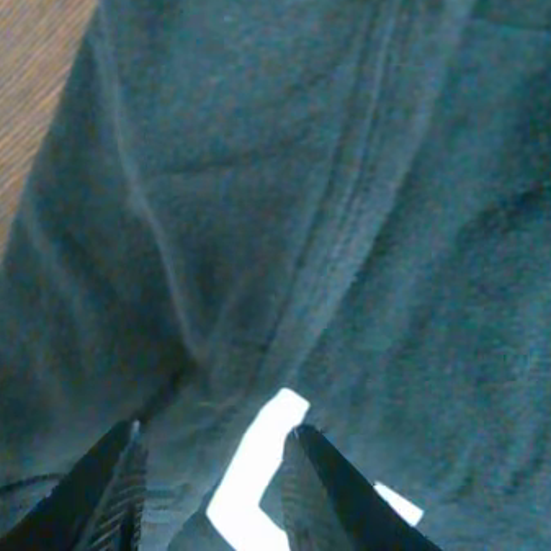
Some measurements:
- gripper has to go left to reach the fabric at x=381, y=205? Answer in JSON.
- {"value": false}
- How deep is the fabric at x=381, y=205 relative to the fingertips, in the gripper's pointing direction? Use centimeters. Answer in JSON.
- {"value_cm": 3.0}
